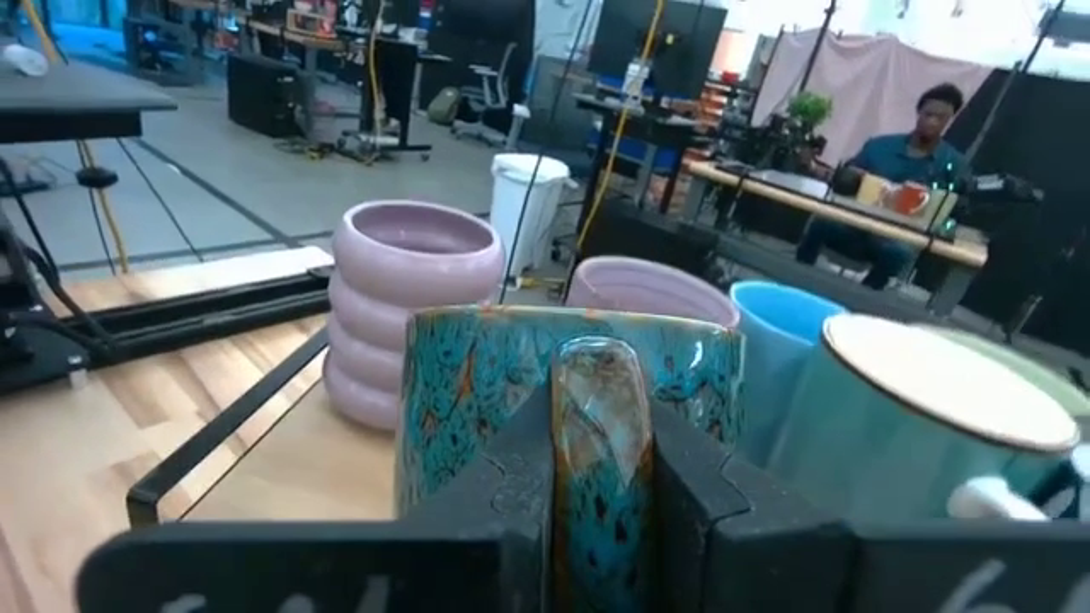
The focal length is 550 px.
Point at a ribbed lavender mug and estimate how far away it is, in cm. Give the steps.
Location: (619, 283)
Edges: (572, 278), (731, 300)
Span in pixels = sqrt((731 - 572)^2 + (300 - 278)^2) = 161 px
True span ≈ 8.8 cm
Distance = focal length * true span / span in pixels = 550 * 8.8 / 161 = 30.1 cm
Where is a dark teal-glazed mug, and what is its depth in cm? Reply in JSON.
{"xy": [482, 348], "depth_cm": 11.2}
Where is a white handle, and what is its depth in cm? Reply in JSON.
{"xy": [981, 499], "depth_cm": 19.2}
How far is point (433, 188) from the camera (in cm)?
432.8
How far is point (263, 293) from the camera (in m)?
0.663
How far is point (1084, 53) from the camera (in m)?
3.282
